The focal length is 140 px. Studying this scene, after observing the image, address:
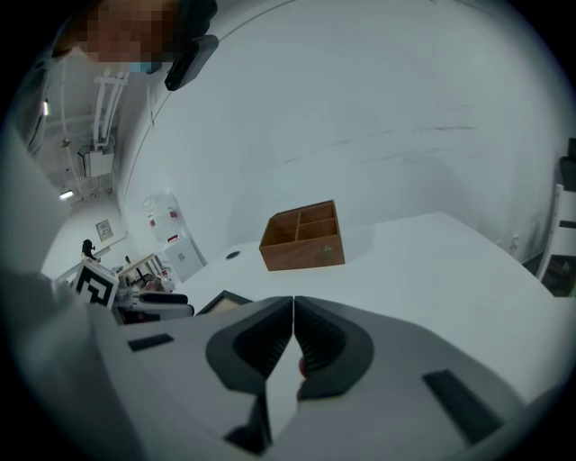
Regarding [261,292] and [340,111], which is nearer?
[261,292]

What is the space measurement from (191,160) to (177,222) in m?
0.605

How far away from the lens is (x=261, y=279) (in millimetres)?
330

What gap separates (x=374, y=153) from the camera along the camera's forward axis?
48.1 cm

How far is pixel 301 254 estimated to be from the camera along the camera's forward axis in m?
0.301

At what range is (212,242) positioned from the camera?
3.366 feet

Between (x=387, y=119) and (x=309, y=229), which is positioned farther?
(x=387, y=119)

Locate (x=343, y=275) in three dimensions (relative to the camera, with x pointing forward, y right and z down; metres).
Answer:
(0.262, 0.108, 0.093)

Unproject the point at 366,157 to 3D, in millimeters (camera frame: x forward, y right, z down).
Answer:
(498, 326, -310)

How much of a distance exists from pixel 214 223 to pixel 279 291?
2.869 ft

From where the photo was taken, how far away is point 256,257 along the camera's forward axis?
466 mm

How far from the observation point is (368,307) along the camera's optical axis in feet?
0.584

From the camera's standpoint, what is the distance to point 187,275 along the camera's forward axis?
1.033 metres

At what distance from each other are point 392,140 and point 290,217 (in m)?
0.552

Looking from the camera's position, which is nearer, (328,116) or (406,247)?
(406,247)

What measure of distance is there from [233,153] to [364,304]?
2.838 feet

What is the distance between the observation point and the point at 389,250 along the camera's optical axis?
277mm

